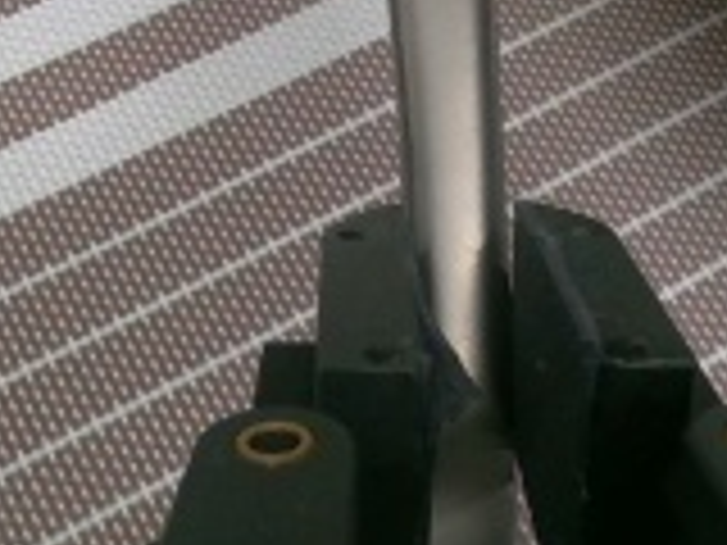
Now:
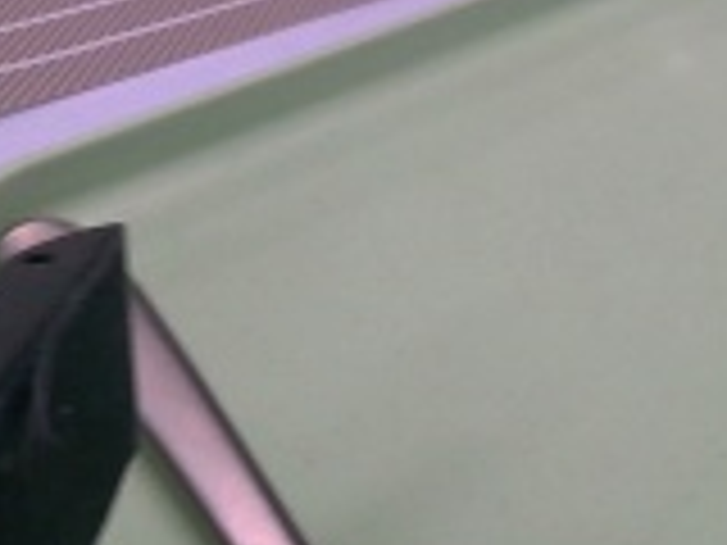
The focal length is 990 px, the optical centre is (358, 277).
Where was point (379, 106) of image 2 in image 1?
out of view
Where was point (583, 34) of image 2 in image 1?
out of view
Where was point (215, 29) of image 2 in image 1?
out of view
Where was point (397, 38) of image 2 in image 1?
out of view
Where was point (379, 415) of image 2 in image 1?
out of view
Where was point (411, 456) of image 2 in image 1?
out of view
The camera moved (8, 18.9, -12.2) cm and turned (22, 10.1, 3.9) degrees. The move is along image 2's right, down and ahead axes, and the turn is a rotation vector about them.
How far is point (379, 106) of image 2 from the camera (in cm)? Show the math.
Same point in image 1: out of view, so can't triangulate
Depth by eye ≈ 21.7 cm
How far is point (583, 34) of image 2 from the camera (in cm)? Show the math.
Same point in image 1: out of view, so can't triangulate
Depth by eye ≈ 24.8 cm
